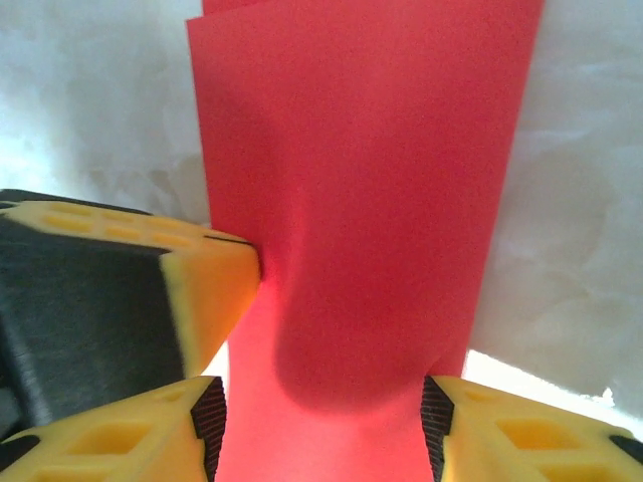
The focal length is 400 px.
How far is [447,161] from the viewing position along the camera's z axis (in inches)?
3.67

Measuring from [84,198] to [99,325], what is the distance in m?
0.103

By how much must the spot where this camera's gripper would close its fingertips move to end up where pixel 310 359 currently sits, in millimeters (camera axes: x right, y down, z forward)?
(-4, 3, 37)

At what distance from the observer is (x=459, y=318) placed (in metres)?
0.103

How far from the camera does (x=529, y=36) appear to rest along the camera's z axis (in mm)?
79

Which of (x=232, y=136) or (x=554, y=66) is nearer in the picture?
(x=554, y=66)

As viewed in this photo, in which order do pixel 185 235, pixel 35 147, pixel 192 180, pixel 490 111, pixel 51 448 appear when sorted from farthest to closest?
pixel 35 147
pixel 192 180
pixel 185 235
pixel 490 111
pixel 51 448

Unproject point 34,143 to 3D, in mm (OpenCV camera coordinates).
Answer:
(-126, -45, 171)

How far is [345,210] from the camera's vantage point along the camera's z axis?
11.0 cm

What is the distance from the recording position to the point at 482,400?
0.076 metres

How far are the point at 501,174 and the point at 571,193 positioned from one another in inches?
0.57

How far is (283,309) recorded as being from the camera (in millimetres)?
130

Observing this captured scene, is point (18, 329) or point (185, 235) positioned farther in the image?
point (185, 235)

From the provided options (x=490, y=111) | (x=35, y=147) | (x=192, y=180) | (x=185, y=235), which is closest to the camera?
(x=490, y=111)

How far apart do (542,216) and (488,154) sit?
0.018 metres

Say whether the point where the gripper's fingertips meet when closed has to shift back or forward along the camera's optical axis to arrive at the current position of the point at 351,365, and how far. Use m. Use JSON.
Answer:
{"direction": "forward", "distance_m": 0.030}

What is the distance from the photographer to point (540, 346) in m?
0.096

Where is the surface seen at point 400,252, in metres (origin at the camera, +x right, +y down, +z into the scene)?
(0.021, 0.002, 0.106)

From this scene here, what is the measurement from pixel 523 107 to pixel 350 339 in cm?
7.7

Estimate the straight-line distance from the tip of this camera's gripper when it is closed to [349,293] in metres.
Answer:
0.032

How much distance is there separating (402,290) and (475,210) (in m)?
0.029

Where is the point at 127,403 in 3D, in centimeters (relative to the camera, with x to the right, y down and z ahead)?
(-3.8, 3.1, 7.6)

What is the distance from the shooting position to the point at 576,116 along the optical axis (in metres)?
0.079

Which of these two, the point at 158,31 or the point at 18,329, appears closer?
the point at 18,329

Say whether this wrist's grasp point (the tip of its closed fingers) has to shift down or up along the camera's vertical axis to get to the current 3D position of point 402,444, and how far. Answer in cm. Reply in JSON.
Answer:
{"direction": "down", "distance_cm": 2.7}

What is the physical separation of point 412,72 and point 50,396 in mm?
108

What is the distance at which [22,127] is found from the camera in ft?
0.564
